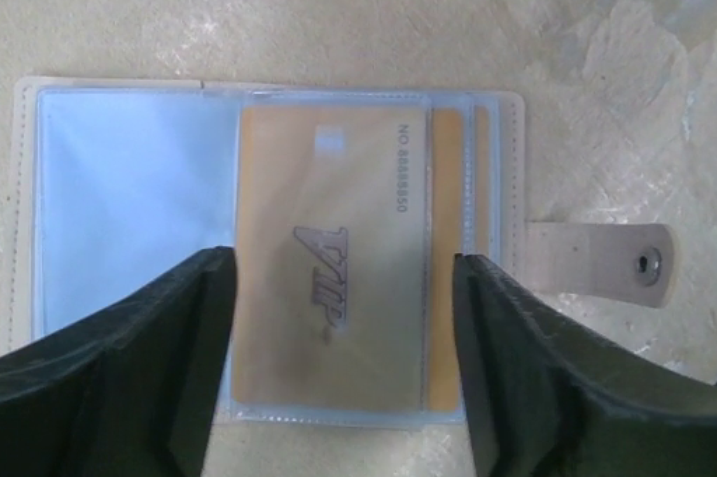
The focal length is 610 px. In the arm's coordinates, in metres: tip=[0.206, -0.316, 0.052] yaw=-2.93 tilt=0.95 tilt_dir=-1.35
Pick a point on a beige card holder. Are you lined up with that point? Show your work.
Beige card holder: pixel (502, 176)
Going straight down, the gripper lands at: (348, 258)
Gap right in the image ≈ 0.047 m
Gap up in the image ≈ 0.025 m
Image right, in the arm's axes = (cos(yaw), sin(yaw)) = (cos(-2.93), sin(-2.93)) = (-0.978, -0.210)
Image up, in the arm's axes = (-sin(yaw), cos(yaw)) = (0.210, -0.978)
Move = gap right × image right + gap up × image up = 0.047 × (-0.978, -0.210) + 0.025 × (0.210, -0.978) = (-0.041, -0.034) m
Goal = tip + move = (0.206, -0.316) + (-0.041, -0.034) = (0.165, -0.350) m
Length of the move = √((-0.041)² + (-0.034)²) = 0.053 m
Lined up (within 0.02 m)? 0.053 ≥ 0.02, so no
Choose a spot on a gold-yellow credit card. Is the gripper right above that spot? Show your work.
Gold-yellow credit card: pixel (332, 246)
Going straight down, the gripper lands at: (348, 258)
Gap right in the image ≈ -0.005 m
Gap up in the image ≈ 0.003 m
Image right, in the arm's axes = (cos(yaw), sin(yaw)) = (cos(-2.93), sin(-2.93)) = (-0.978, -0.210)
Image up, in the arm's axes = (-sin(yaw), cos(yaw)) = (0.210, -0.978)
Move = gap right × image right + gap up × image up = -0.005 × (-0.978, -0.210) + 0.003 × (0.210, -0.978) = (0.006, -0.002) m
Goal = tip + move = (0.206, -0.316) + (0.006, -0.002) = (0.212, -0.318) m
Length of the move = √(0.006² + (-0.002)²) = 0.006 m
Lined up (within 0.02 m)? 0.006 < 0.02, so yes
